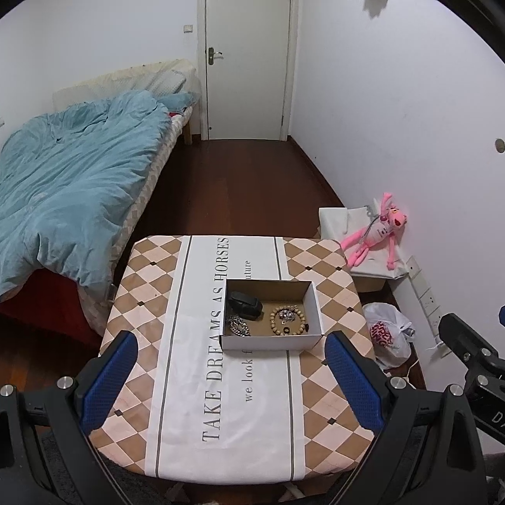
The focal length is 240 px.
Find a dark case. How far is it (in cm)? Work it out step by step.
Position in the image: (245, 304)
Endpoints: (226, 300), (262, 311)
Apparent size = √((262 − 226)² + (311 − 300)²) = 38 px
True size ≈ 7.2 cm
Distance from the camera = focal length × true size ÷ apparent size = 240 × 7.2 ÷ 38 = 45.5 cm
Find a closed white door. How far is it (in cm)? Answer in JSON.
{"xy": [245, 70], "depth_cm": 171.7}
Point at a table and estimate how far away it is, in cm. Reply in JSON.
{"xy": [321, 392], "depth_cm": 36.7}
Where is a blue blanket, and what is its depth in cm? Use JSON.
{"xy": [49, 202], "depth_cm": 47.4}
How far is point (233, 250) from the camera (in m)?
0.602
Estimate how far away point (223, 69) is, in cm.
170.5
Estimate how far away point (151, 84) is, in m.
1.653
